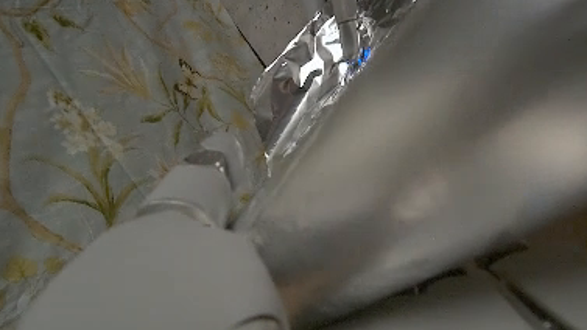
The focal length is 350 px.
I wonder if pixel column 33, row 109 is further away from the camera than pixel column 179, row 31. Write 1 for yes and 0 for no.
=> 0
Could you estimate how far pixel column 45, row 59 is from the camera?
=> Roughly 21 inches
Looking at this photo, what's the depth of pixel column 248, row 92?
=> Roughly 31 inches
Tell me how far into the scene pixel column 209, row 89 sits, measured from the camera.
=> Roughly 29 inches
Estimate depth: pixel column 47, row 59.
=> Roughly 21 inches
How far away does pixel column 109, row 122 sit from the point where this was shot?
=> Roughly 21 inches
